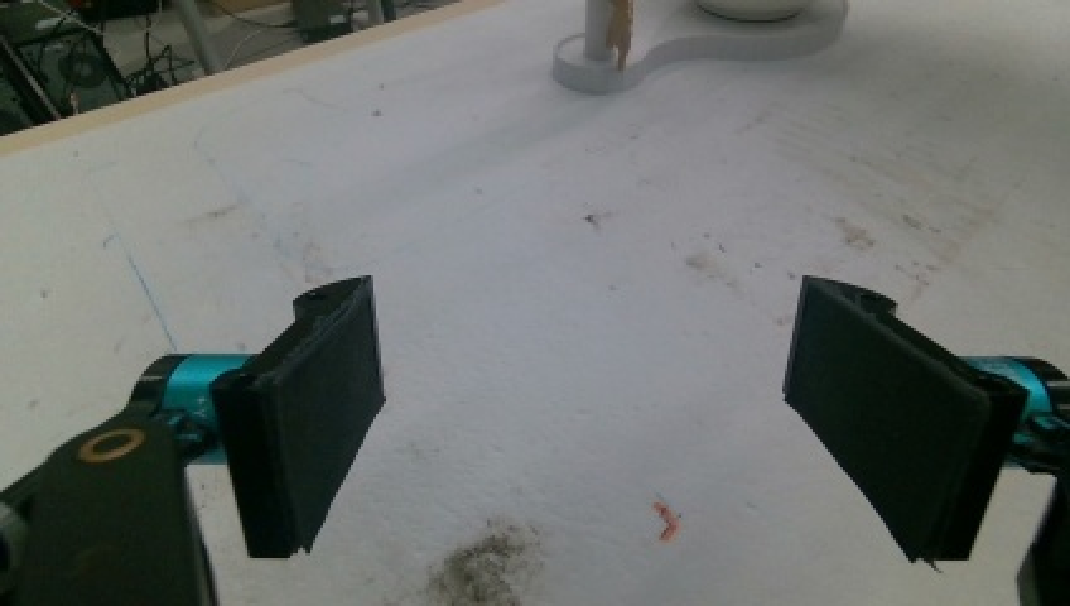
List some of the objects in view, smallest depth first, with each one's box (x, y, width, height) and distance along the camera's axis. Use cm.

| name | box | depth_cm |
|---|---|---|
| gray curved plastic stand | [553, 0, 295, 93] | 36.6 |
| black electronic equipment | [0, 3, 131, 121] | 119.6 |

